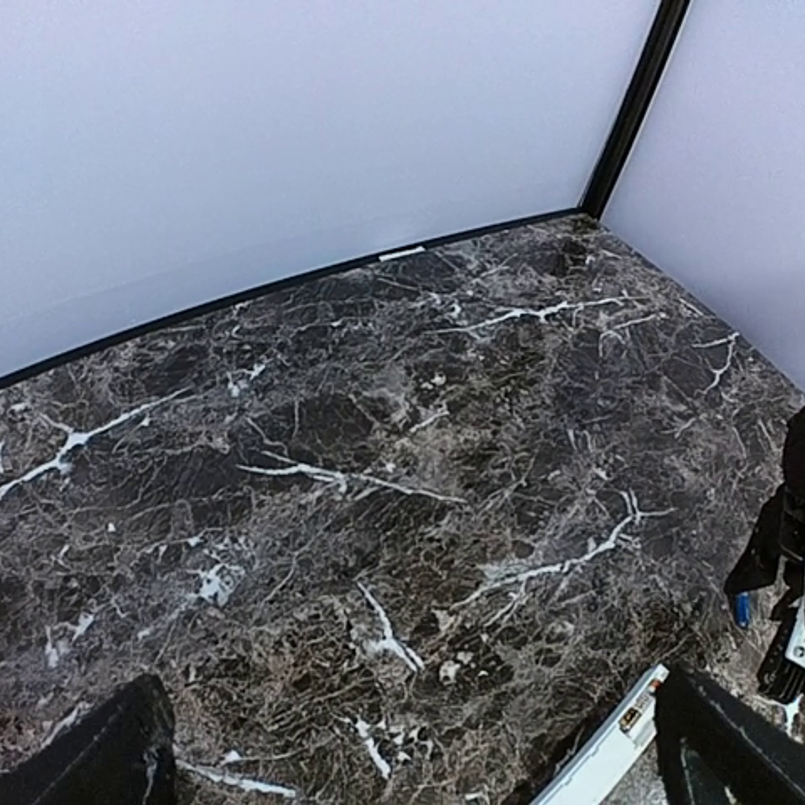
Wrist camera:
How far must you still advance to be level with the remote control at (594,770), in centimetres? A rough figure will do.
11 centimetres
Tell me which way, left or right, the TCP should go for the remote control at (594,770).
right
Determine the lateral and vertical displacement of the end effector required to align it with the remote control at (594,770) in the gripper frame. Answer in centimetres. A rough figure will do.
11 centimetres to the right, 23 centimetres down
